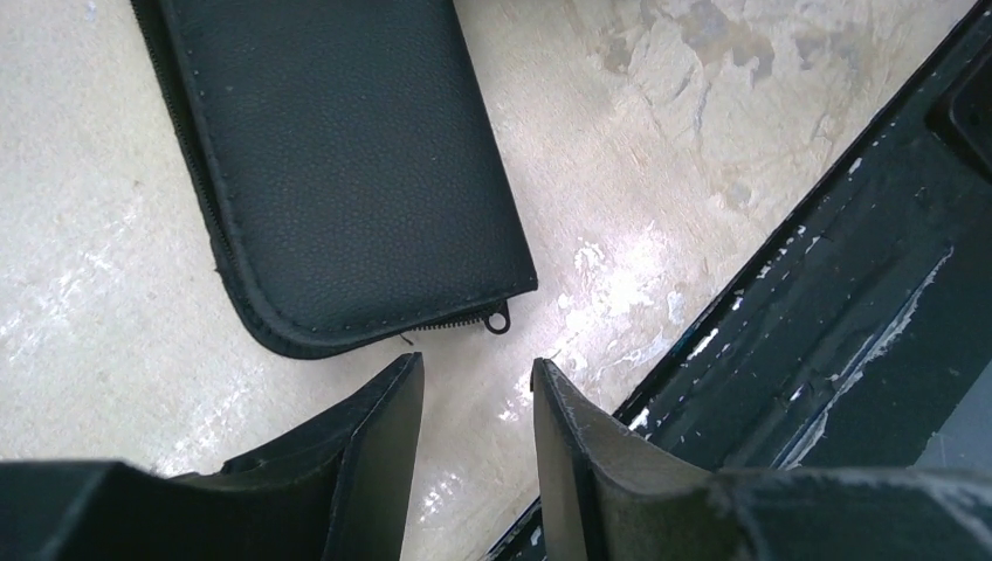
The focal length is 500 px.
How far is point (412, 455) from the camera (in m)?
0.13
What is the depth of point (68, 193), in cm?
16.8
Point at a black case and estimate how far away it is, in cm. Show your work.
Location: (322, 94)
Edges: (200, 200), (484, 113)
Apparent span = √((484 − 200)² + (200 − 113)²) = 297 px
Real span ≈ 9.7 cm
Depth = focal length × real span ÷ apparent span = 500 × 9.7 ÷ 297 = 16.3 cm
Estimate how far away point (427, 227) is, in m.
0.16
